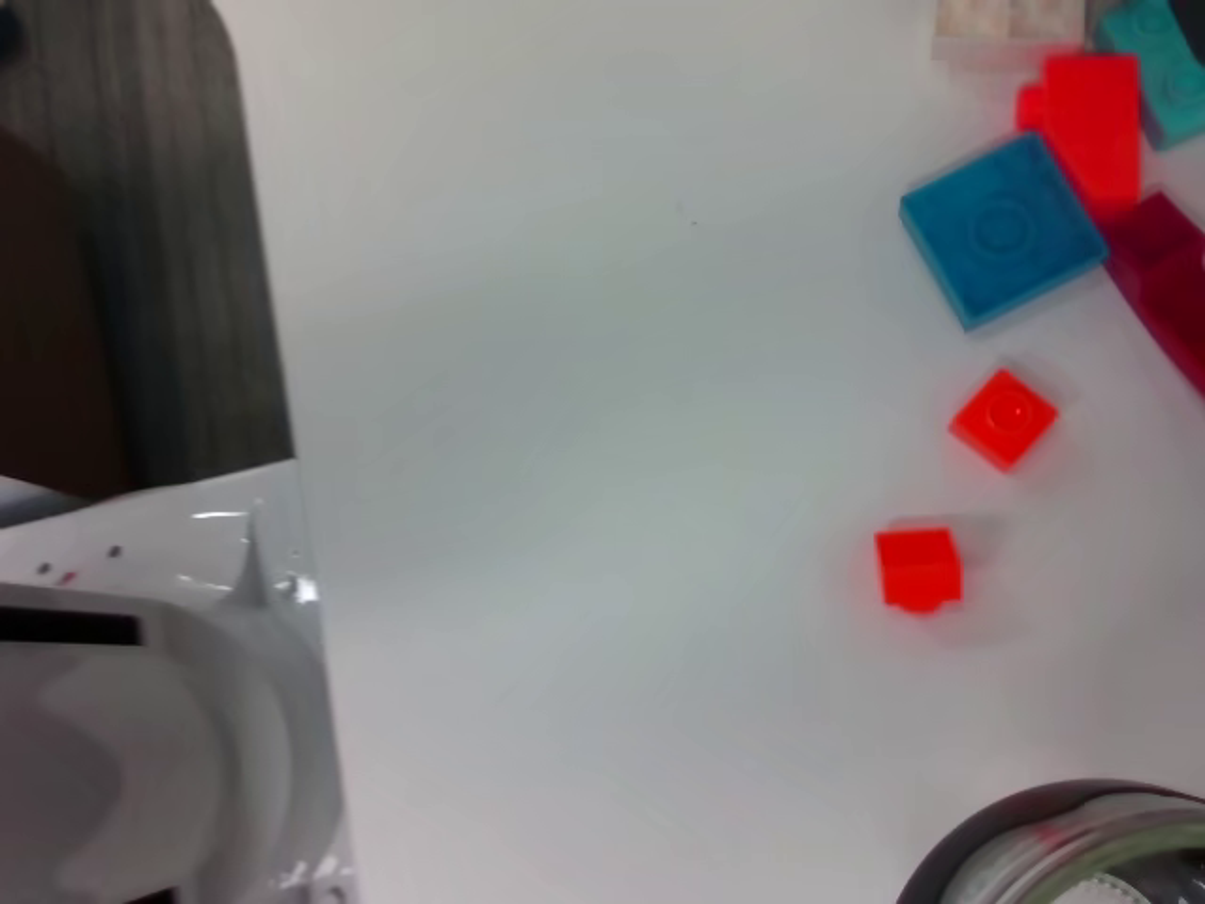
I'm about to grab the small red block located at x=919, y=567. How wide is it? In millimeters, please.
16 millimeters.

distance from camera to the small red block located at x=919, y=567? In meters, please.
0.233 meters.

